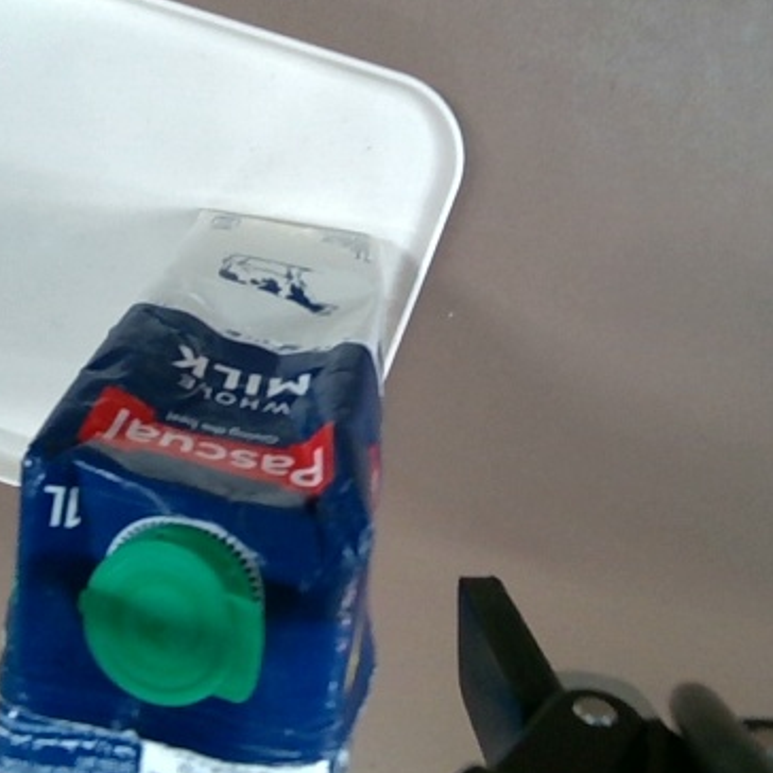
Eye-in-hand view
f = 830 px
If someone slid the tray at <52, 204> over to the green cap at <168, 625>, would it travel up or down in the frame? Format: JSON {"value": "down"}
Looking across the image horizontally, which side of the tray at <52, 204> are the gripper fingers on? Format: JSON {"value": "right"}
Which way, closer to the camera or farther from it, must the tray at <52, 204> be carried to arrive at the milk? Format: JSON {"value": "closer"}
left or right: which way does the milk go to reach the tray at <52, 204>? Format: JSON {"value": "left"}
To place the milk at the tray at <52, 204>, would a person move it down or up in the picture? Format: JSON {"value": "up"}
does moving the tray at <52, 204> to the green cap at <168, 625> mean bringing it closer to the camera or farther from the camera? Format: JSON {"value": "closer"}
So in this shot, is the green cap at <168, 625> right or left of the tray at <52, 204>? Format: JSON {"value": "right"}
